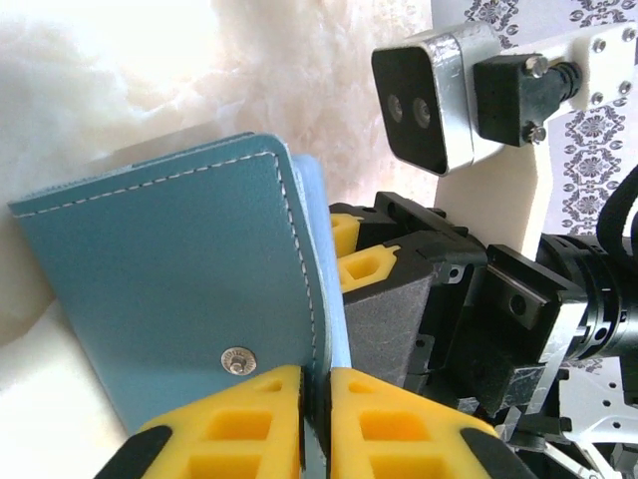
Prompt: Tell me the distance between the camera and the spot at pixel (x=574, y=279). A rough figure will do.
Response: About 0.14m.

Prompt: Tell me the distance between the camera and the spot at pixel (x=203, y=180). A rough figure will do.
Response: About 0.08m.

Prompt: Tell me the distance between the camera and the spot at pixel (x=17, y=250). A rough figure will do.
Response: About 0.09m.

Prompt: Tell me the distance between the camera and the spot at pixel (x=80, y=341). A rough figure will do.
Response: About 0.10m.

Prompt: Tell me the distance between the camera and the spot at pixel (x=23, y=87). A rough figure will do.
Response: About 0.09m.

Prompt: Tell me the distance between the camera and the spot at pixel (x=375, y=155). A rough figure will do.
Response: About 0.32m.

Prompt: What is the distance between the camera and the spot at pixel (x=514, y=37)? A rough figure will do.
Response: About 0.56m.

